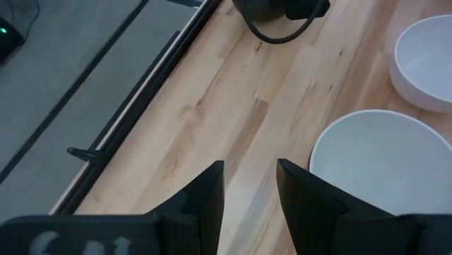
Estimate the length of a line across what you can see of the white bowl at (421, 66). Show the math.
True span: about 12.9 cm
Edges: (421, 20), (421, 108)
Span in pixels = 108 - 20 = 88 px
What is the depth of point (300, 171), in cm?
9.0
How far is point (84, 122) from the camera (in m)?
1.599
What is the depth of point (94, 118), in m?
1.590
